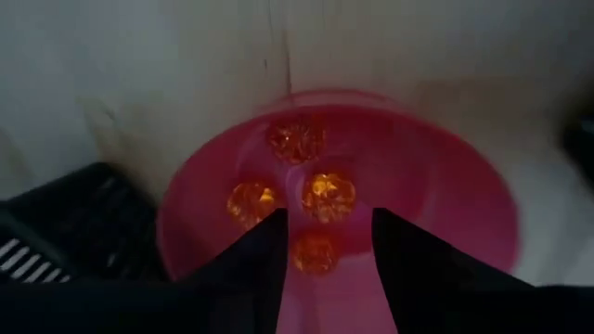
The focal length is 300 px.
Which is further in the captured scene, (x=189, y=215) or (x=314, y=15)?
(x=189, y=215)

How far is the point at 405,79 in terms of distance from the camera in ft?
0.374

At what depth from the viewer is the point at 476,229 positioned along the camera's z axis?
138mm

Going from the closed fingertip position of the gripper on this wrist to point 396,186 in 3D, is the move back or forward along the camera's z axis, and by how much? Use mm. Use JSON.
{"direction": "forward", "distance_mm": 29}

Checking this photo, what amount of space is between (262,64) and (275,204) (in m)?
0.061

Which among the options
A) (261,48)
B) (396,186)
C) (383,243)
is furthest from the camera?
(396,186)

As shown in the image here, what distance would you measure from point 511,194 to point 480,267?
0.095 meters

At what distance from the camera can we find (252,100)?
0.404 feet

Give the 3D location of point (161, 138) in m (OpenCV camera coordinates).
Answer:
(-0.061, -0.014, 0.136)

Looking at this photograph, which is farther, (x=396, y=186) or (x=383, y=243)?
(x=396, y=186)

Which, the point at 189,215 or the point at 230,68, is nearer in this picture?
the point at 230,68

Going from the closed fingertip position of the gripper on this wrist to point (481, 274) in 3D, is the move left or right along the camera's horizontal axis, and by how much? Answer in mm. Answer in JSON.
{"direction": "right", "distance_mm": 27}

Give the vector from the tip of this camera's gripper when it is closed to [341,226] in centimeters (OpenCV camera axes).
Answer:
(1.2, 1.1, 4.3)

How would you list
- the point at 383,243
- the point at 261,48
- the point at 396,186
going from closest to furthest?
the point at 383,243 < the point at 261,48 < the point at 396,186

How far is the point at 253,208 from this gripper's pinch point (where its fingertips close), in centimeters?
4.3

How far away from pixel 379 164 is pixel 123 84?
0.369ft

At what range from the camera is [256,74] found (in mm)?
117

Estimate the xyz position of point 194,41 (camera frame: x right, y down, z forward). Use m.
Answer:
(-0.038, -0.048, 0.113)

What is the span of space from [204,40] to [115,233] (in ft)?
0.280

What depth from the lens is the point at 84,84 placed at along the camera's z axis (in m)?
0.125

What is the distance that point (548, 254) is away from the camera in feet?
0.506

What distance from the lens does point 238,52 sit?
0.113 metres

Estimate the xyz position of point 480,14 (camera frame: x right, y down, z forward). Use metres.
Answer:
(0.062, -0.052, 0.101)

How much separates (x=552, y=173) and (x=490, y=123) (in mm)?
40

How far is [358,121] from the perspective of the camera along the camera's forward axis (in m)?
0.122

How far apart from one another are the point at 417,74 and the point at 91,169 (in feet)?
0.463

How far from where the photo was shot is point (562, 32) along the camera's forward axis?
10.2 centimetres
